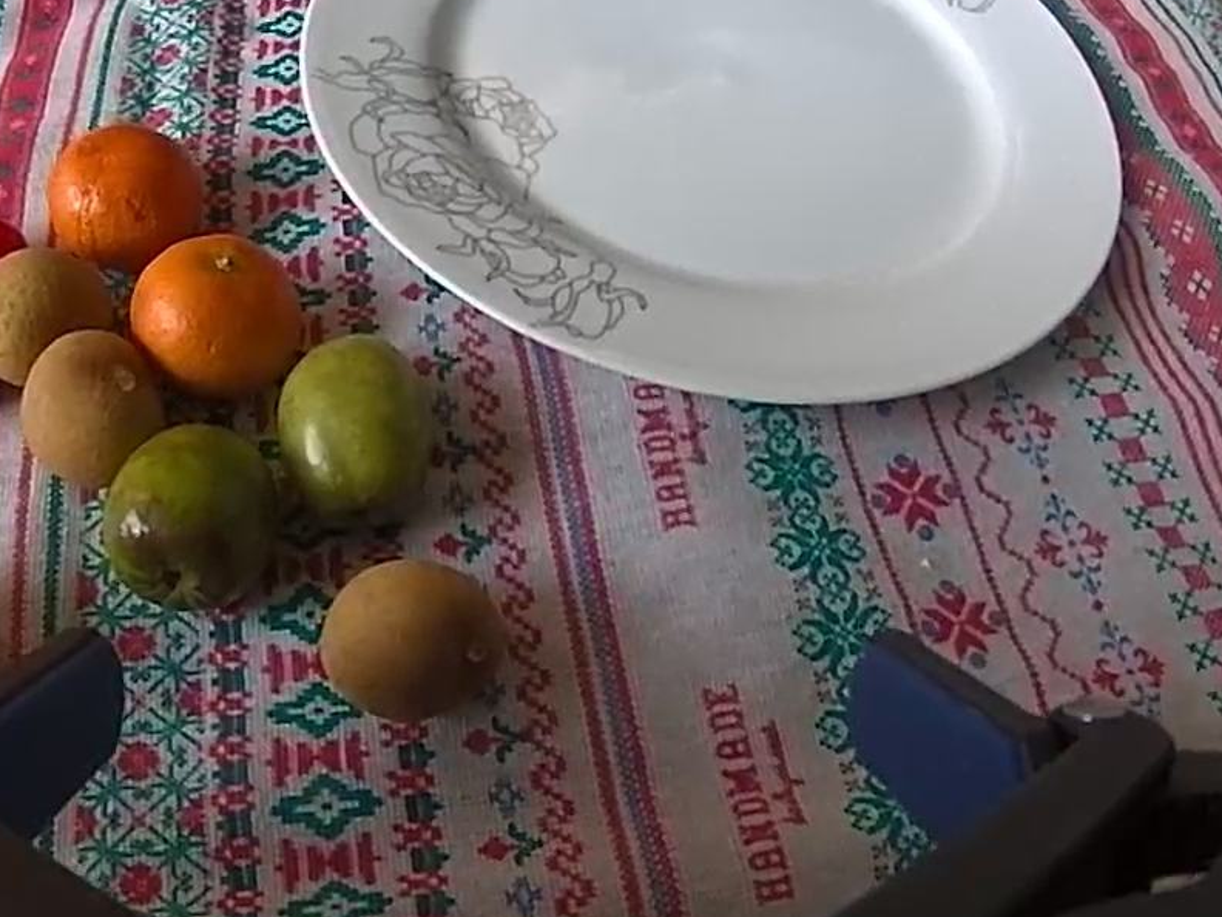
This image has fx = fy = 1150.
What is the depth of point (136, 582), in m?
0.179
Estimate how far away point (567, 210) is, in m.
0.243
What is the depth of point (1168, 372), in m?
0.230
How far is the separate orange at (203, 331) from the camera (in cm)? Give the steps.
Real size ~ 2.9 cm
Edges: (163, 372), (275, 260)
Size in the image = sqrt((275 - 163)**2 + (372 - 260)**2) = 158 px
Distance = focal length * real size / size in the image = 1150 * 2.9 / 158 = 21.1 cm
